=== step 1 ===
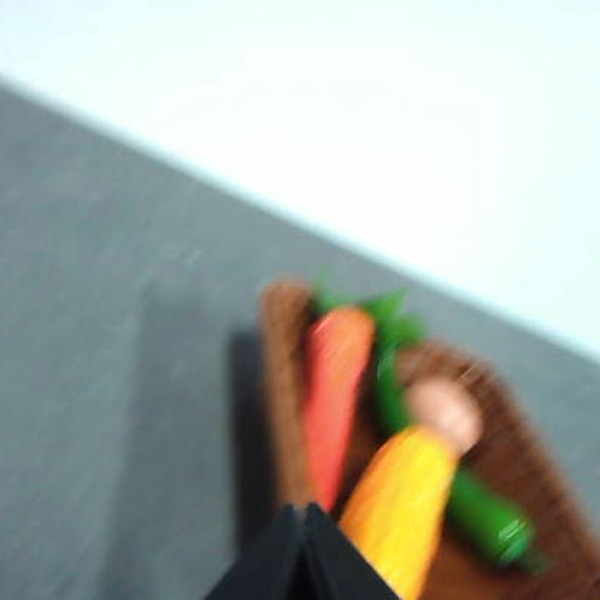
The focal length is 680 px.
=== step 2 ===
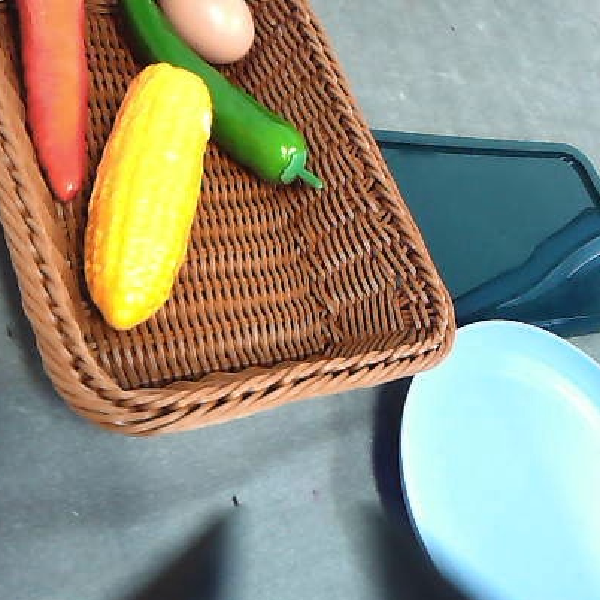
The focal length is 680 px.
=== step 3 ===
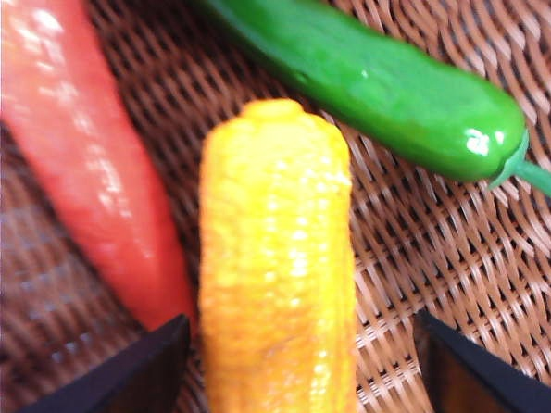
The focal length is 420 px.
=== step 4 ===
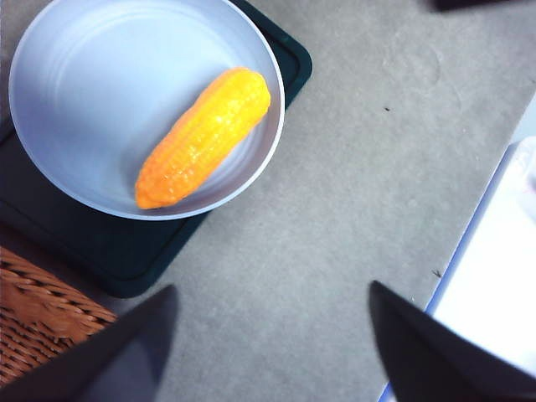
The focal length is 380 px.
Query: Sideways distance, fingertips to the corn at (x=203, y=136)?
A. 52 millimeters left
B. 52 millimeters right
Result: A
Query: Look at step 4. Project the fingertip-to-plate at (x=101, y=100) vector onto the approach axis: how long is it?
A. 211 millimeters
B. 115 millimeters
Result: A
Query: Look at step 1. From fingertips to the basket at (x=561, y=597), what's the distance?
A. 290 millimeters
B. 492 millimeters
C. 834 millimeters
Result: A
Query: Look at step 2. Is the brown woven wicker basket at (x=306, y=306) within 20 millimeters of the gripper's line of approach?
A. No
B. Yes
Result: A
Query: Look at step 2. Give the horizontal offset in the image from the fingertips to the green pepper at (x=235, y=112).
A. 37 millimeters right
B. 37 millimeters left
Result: B
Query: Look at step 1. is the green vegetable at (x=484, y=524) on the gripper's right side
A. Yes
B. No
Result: A
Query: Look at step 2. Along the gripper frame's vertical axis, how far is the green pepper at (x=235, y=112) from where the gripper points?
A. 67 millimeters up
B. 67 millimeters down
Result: A
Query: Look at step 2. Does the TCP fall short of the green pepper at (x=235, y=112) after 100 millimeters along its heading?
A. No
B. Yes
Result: B
